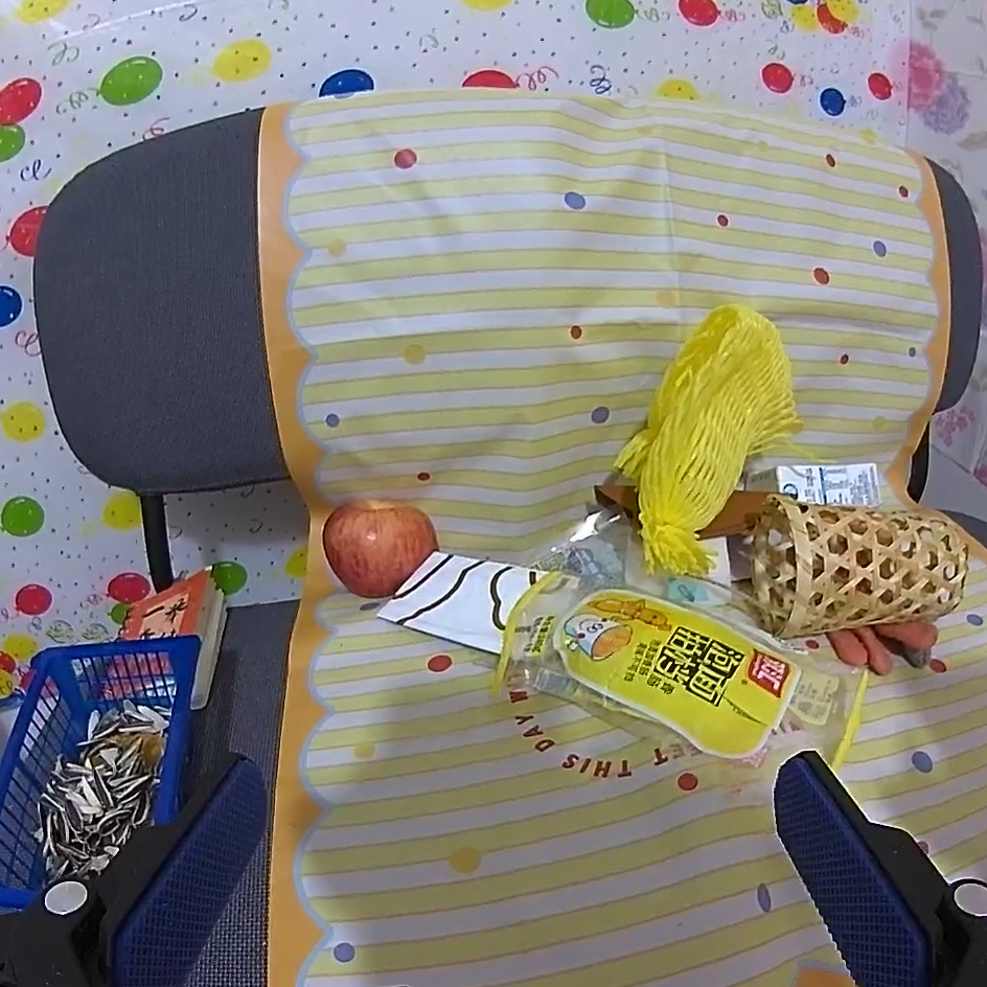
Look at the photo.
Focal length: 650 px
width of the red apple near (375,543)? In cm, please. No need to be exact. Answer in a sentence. The span of the red apple near (375,543) from edge to edge is 7 centimetres.
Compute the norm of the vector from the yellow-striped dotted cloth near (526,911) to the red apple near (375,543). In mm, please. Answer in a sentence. From the yellow-striped dotted cloth near (526,911) to the red apple near (375,543) it is 261 millimetres.
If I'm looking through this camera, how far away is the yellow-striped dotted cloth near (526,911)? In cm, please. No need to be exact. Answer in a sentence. The depth of the yellow-striped dotted cloth near (526,911) is 26 centimetres.
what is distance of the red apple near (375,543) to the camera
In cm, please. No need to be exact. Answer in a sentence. In this image, the depth of the red apple near (375,543) is roughly 43 centimetres.
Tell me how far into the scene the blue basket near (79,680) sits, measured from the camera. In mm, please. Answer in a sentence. Seen from the camera, the blue basket near (79,680) lies at a depth of 311 millimetres.
